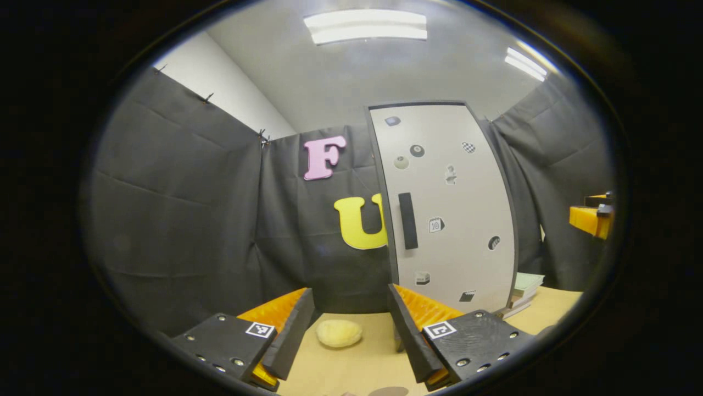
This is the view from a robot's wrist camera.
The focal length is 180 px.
> Find the depth of the surface at (355, 132). In millimetres, please. Number only.
1102
> distance the surface at (430, 235) and the surface at (438, 82)
In millimetres, please. Number only.
2203
> how far between the surface at (218, 286) and the surface at (467, 235)
In millimetres, please. Number only.
969
> In this photo, does the surface at (430, 235) lie less than 660mm from the point the shot was taken from? Yes or no?
Yes.
> From the camera's viewpoint, is the surface at (218, 286) closer in than the surface at (467, 235)? Yes or no?
No.
> farther from camera: the surface at (438, 82) or the surface at (345, 110)?
surface at (345, 110)
> Check whether the distance from the camera to the surface at (421, 305) is below 200mm. Yes or no?
Yes.
